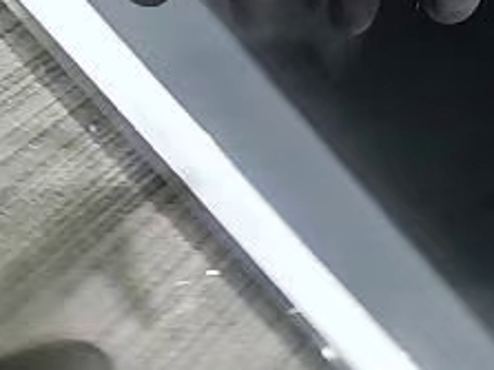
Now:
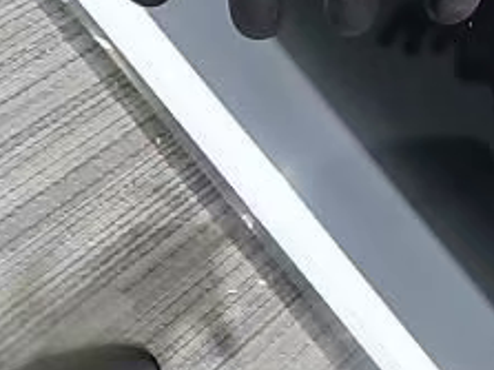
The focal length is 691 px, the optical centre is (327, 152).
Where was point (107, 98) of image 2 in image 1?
[33, 83]
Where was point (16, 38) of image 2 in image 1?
out of view
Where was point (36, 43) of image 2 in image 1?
out of view
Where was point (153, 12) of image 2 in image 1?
out of view
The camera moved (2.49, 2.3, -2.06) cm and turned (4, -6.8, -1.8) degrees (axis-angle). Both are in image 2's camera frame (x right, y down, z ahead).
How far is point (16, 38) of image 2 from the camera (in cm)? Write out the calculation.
Match in image 1: out of view, so can't triangulate
Estimated depth ≈ 55.8 cm
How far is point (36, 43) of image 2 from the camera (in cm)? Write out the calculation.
Match in image 1: out of view, so can't triangulate
Estimated depth ≈ 56.2 cm
